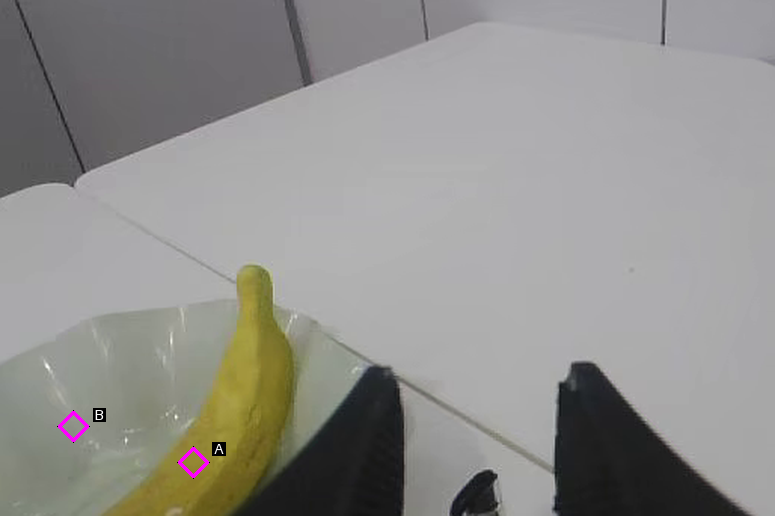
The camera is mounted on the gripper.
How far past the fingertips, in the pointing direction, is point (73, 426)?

8.2 inches

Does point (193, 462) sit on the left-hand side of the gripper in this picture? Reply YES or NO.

YES

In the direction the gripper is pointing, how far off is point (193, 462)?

6.4 inches

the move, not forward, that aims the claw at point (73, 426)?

7.8 inches left / 6.8 inches down

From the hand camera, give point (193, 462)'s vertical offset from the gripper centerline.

6.2 inches down

